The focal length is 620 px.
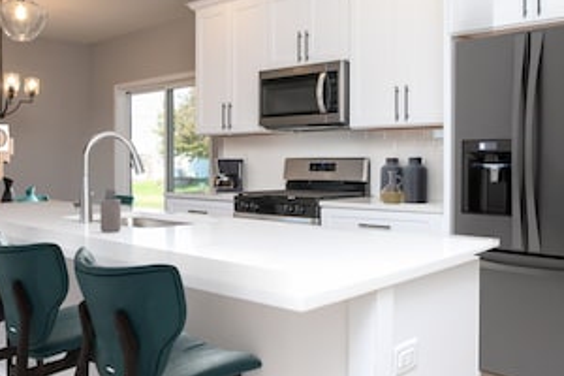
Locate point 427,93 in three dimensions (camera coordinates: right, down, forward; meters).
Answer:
(0.88, -0.57, 3.75)

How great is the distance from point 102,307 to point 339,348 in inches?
23.1

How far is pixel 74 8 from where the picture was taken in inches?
236

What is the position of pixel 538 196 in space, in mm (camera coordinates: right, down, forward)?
(1209, 39, 2934)

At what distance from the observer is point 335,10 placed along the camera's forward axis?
4.17 metres

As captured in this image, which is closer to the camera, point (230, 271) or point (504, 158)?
point (230, 271)

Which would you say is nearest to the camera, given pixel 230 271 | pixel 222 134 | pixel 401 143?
pixel 230 271

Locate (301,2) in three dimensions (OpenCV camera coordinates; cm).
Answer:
(14, -131, 437)

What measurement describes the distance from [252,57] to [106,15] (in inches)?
93.5

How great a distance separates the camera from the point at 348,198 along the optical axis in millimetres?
4153

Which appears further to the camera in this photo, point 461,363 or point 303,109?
point 303,109

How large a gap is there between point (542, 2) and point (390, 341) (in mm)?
2135

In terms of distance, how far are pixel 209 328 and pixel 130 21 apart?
5381 millimetres

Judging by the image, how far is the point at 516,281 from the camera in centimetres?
304

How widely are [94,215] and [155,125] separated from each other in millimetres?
4520

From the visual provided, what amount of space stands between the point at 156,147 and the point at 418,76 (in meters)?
4.12

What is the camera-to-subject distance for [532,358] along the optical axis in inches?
119

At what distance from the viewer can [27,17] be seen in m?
3.25

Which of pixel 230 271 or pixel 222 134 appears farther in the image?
pixel 222 134

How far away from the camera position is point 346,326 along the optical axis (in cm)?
154

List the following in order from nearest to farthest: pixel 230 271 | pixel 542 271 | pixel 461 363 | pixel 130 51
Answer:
pixel 230 271 → pixel 461 363 → pixel 542 271 → pixel 130 51

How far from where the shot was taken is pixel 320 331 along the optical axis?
5.23 feet

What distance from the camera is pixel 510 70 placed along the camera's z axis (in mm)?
2999
